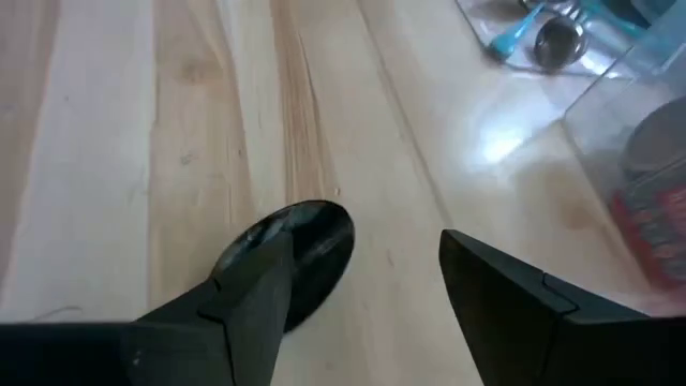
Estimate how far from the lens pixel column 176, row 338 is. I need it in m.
The camera is 0.043 meters from pixel column 176, row 338.

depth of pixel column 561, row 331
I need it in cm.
Around 6.2 centimeters.

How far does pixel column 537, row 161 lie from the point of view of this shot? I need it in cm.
The camera is 23.4 centimeters from pixel column 537, row 161.

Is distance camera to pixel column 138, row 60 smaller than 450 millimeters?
Yes

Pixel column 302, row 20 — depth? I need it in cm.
23.8 centimeters, roughly.

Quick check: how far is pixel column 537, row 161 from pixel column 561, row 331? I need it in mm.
About 201 millimeters.

